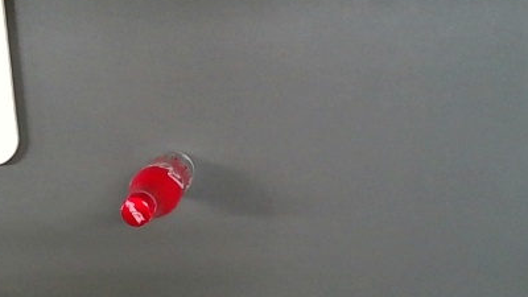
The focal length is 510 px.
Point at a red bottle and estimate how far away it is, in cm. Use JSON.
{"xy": [160, 182], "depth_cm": 49.3}
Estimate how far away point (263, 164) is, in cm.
61.1
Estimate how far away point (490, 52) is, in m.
0.57
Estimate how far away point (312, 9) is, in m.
0.58
